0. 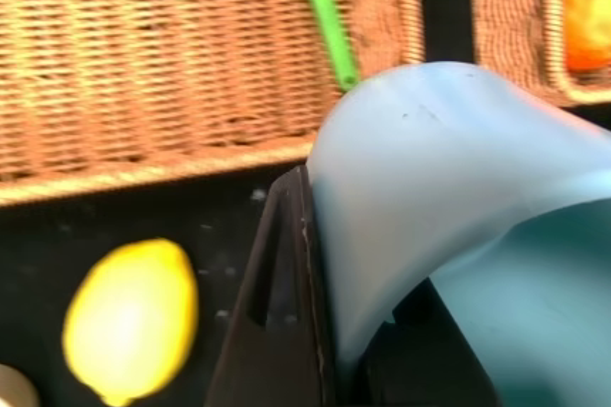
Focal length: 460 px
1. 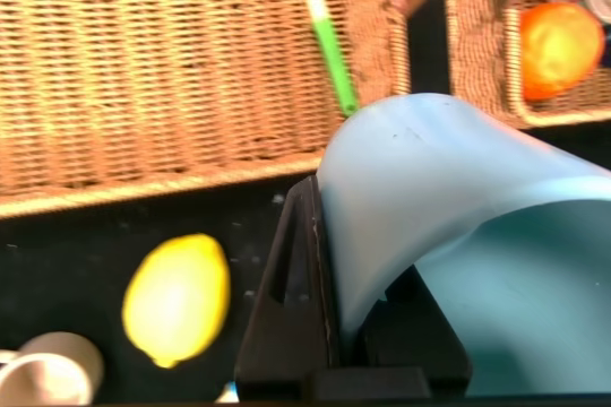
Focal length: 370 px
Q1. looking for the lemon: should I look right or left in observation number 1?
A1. left

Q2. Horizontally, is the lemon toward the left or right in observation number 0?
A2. left

